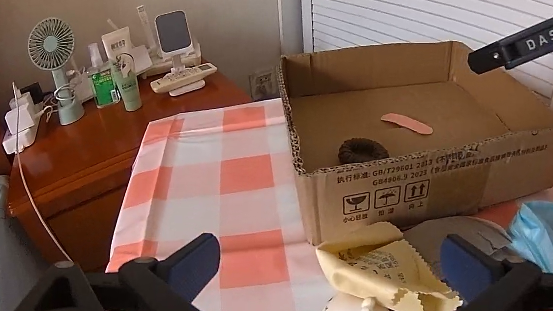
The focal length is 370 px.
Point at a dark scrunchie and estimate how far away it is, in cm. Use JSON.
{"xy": [362, 151], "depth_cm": 35.0}
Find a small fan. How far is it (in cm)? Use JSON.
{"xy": [52, 43], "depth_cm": 53.1}
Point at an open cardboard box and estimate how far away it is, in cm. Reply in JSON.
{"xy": [433, 180], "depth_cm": 27.7}
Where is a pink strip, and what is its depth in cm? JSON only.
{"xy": [406, 122], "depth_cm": 40.9}
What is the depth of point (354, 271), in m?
0.187
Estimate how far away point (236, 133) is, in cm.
44.0
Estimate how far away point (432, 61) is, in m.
0.497
